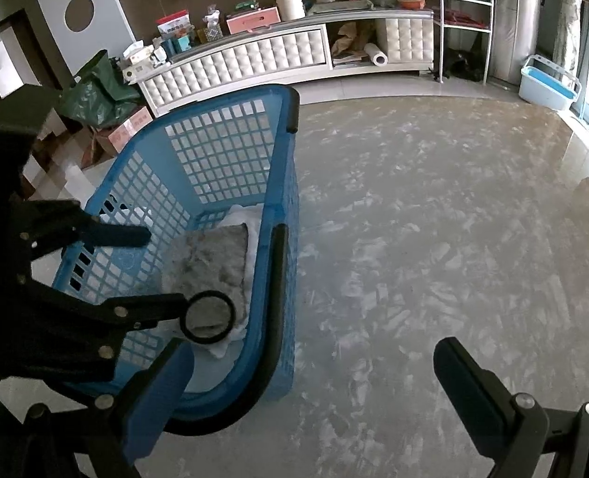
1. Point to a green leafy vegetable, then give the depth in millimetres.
no green leafy vegetable in this image
2. Where in the image do you see any basket, and how far from the camera (in millimetres)?
<220, 150>, 279 mm
3. How far back from the lens is pixel <218, 333>?
209 mm
